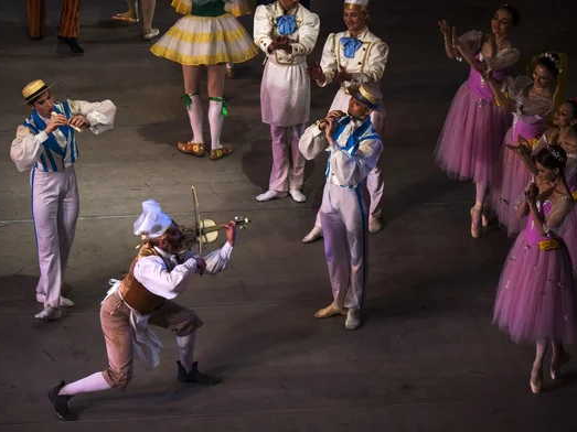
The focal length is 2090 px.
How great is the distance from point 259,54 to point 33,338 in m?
7.88

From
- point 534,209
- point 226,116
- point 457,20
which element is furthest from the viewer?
point 457,20

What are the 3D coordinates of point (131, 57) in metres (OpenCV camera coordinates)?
(-1.38, -1.40, 18.51)

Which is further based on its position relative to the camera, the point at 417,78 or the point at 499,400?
the point at 417,78

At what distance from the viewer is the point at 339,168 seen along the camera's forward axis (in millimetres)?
10733

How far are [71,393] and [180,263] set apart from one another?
0.94 metres

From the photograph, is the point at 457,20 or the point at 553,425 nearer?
the point at 553,425

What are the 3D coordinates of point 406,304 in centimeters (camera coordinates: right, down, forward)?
(68, 52, 1214)

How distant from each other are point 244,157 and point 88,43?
424 cm

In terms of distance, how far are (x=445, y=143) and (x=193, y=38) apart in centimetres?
197

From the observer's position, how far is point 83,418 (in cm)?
1040

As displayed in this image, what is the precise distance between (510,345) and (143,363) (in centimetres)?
200

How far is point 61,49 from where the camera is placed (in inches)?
740

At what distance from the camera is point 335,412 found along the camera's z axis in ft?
34.4

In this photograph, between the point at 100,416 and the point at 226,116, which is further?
the point at 226,116

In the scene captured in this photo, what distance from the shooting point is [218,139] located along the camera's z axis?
15.1 metres

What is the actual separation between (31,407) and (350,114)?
222 centimetres

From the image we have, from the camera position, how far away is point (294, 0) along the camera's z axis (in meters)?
12.9

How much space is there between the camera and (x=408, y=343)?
11473mm

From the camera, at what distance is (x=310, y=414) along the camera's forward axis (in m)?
10.5

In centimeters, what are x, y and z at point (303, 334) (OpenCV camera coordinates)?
(9, 66, 1162)

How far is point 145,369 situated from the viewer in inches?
435

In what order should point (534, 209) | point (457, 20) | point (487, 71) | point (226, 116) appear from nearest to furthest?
point (534, 209) → point (487, 71) → point (226, 116) → point (457, 20)
